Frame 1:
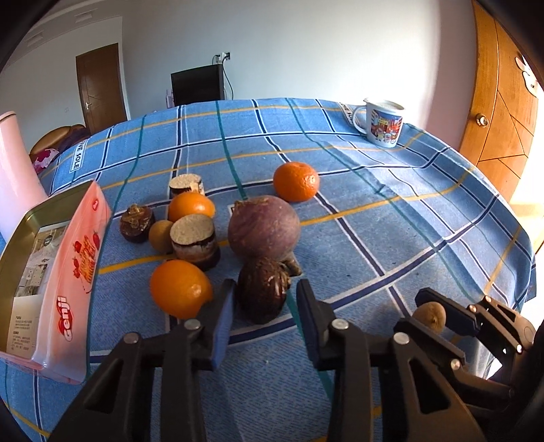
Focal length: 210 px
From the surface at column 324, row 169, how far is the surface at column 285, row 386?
25.0 centimeters
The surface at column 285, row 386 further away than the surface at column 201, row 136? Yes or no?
no
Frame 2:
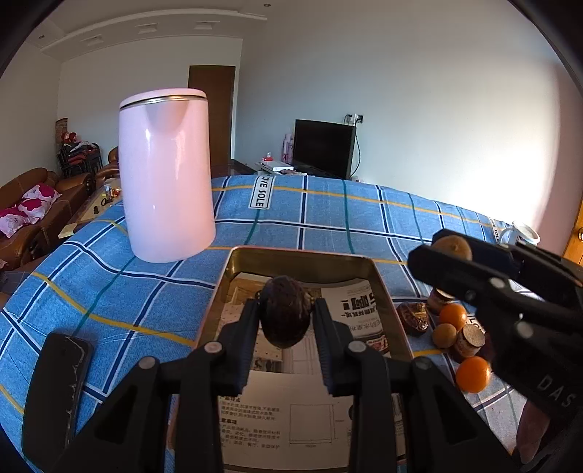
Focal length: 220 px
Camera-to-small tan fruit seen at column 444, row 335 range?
17.0 centimeters
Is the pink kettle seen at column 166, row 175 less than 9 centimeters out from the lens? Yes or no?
no
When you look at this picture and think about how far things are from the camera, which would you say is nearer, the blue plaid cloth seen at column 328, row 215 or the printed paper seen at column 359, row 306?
the printed paper
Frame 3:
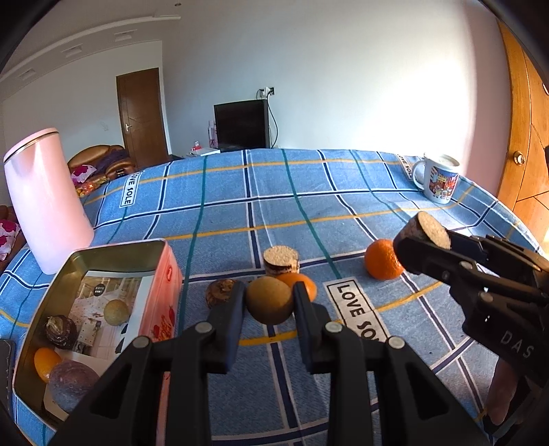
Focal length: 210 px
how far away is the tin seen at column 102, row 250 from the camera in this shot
18.3 centimeters
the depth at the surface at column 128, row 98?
265.3 centimeters
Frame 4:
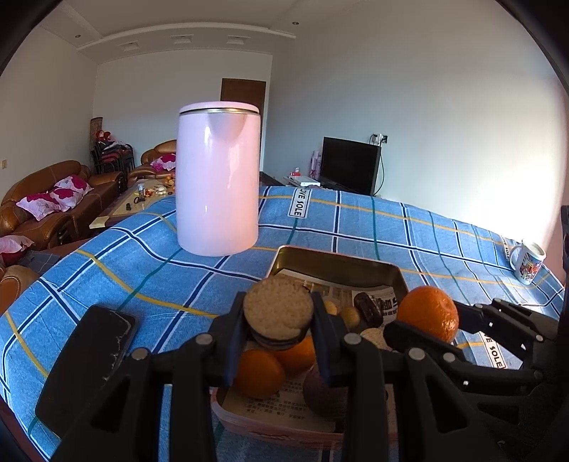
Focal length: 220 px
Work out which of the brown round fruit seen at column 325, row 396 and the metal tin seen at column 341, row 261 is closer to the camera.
the brown round fruit
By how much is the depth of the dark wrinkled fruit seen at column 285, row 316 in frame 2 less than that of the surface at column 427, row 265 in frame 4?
22.4 centimeters
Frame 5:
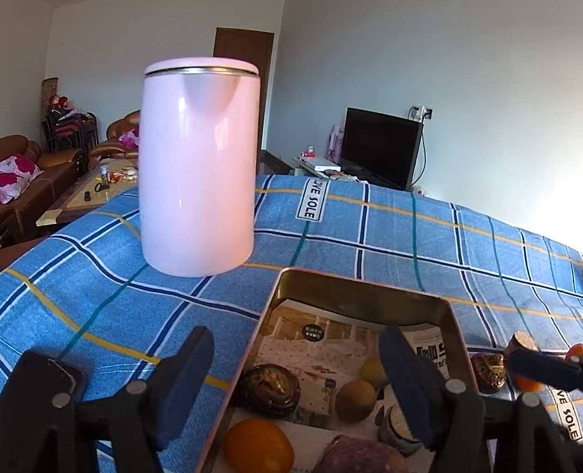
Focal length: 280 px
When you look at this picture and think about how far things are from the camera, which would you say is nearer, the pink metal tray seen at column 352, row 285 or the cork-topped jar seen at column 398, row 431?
the cork-topped jar
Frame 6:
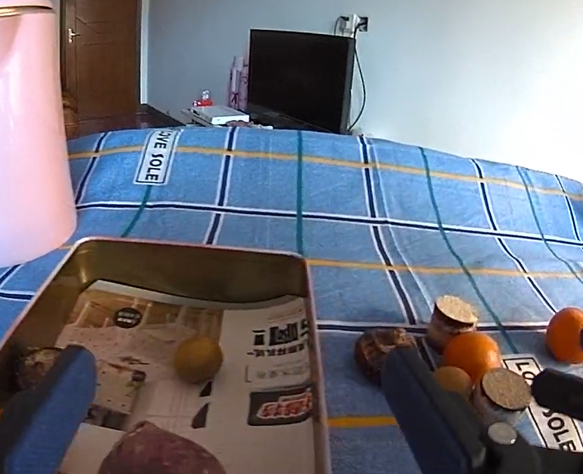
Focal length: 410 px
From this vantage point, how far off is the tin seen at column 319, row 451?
16.9 centimeters
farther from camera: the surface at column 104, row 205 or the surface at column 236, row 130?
the surface at column 236, row 130
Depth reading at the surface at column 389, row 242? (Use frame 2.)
35.3 centimeters
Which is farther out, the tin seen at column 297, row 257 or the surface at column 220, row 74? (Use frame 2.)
the surface at column 220, row 74
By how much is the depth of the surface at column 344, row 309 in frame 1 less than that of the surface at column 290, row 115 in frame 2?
214.6 centimeters
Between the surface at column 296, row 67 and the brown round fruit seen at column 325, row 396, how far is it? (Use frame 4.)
370.4 centimeters
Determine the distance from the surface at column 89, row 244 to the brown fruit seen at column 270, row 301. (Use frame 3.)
34.5 centimeters
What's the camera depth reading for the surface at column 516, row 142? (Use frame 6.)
123.9 centimeters
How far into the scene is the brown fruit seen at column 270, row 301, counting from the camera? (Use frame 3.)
10.2 centimeters
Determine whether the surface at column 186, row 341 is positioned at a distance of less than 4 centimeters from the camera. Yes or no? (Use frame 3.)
no
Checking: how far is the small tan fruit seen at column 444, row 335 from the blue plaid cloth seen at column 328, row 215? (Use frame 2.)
27.1 centimeters
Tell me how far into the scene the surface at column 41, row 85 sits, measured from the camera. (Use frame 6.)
25.6 centimeters
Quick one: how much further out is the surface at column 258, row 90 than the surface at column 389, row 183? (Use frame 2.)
128.6 centimeters
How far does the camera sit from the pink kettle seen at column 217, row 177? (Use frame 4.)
26.4 centimeters
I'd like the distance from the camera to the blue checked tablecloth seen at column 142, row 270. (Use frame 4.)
24.7 centimeters
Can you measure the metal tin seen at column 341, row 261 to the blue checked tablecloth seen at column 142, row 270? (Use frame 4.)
25.5 centimeters
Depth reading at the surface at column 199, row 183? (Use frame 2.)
25.9 centimeters
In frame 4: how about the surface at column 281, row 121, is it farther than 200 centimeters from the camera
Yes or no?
yes
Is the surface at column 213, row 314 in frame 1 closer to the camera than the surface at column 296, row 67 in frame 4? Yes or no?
yes
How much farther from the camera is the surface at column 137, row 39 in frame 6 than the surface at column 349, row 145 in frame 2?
233.2 centimeters
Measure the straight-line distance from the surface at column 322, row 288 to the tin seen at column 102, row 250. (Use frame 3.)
24.3 centimeters
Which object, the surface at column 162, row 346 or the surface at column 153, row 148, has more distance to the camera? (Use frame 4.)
the surface at column 153, row 148
